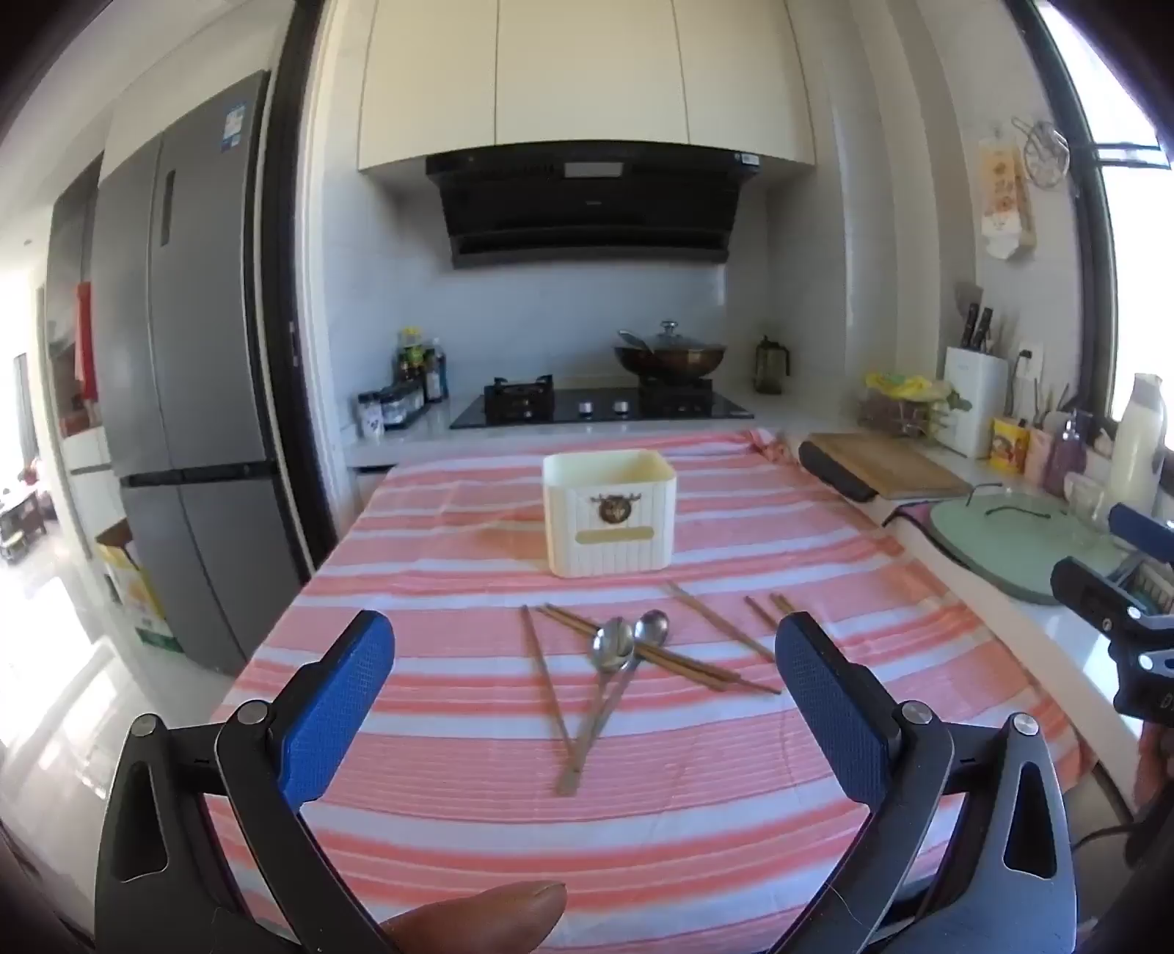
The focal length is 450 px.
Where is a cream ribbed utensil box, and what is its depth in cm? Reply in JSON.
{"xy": [609, 505], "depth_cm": 52.4}
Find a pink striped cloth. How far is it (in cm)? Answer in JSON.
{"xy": [706, 823], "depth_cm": 24.5}
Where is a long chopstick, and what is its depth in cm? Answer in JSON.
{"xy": [527, 617], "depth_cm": 48.8}
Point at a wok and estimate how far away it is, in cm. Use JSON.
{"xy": [674, 359], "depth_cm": 108.9}
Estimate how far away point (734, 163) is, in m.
0.929
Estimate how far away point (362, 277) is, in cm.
102.1
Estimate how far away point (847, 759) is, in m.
0.065
